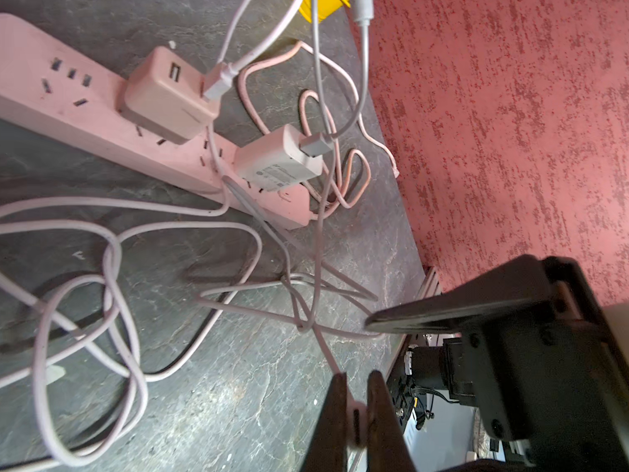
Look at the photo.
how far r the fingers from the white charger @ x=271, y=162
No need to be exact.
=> 0.17 m.
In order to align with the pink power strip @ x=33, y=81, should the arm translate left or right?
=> Left.
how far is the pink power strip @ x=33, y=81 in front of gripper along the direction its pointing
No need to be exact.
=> 0.10 m.
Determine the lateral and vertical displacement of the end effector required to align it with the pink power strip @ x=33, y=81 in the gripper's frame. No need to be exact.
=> Left by 0.17 m, then up by 0.09 m.
